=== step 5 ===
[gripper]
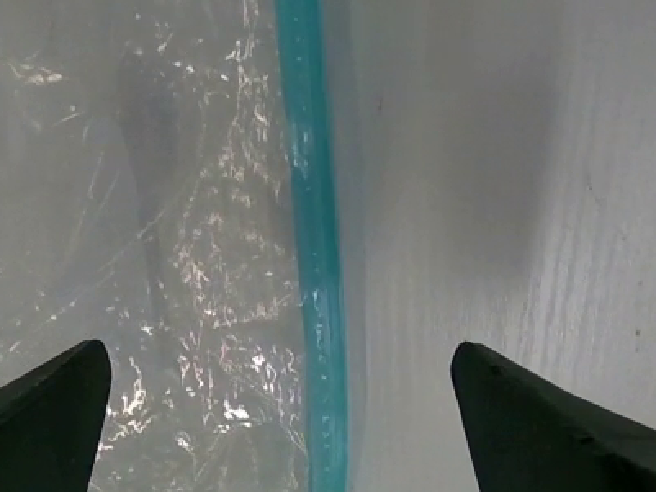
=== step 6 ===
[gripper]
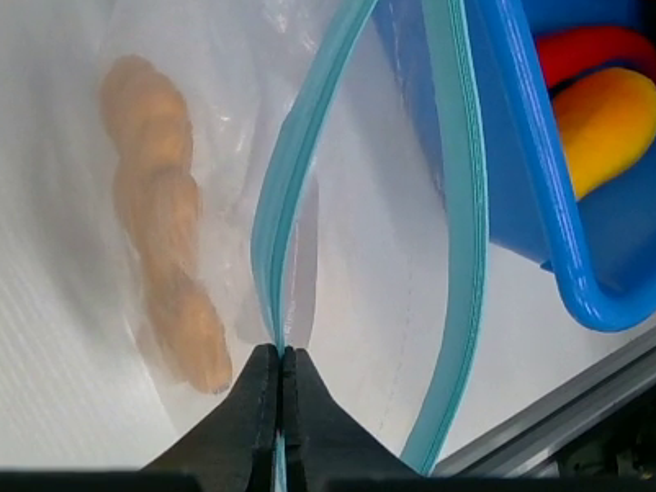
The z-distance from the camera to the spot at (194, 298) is 0.325 m.
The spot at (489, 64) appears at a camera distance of 0.280 m.
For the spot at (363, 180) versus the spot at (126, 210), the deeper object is the spot at (363, 180).
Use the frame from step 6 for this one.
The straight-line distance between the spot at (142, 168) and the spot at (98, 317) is 0.079 m.
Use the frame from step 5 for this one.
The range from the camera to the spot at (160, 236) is 0.226 m.
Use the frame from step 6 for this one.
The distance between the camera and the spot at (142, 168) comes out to 0.304 m.
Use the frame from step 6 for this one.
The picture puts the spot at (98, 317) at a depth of 0.317 m.
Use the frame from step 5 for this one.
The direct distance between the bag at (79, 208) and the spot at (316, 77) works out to 0.099 m.
